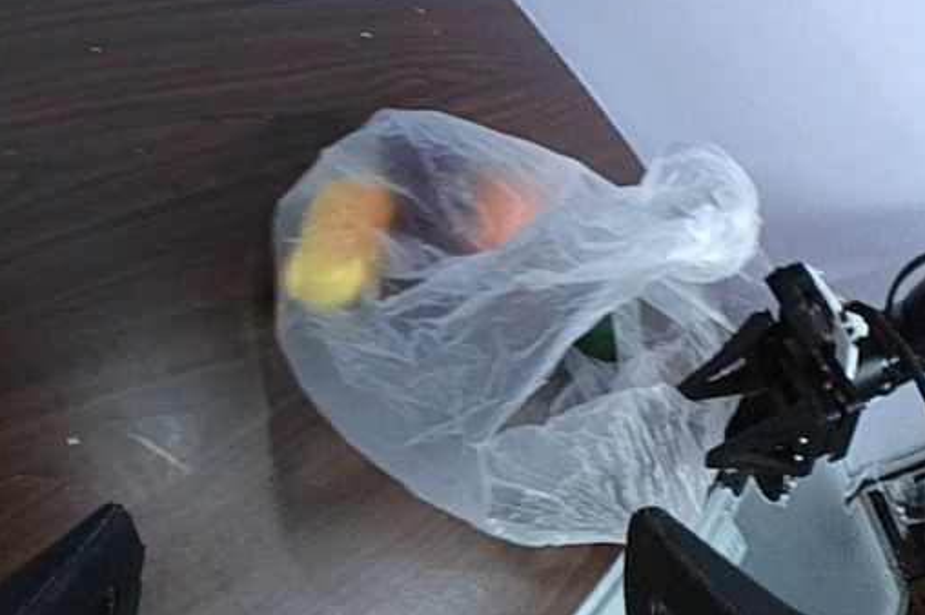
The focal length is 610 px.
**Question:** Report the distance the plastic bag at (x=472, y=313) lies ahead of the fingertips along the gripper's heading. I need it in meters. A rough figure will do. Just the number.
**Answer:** 0.17

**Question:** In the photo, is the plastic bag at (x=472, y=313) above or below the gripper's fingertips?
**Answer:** above

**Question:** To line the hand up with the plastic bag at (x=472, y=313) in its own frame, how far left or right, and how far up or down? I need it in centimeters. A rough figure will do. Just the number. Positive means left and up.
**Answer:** [-4, -6]

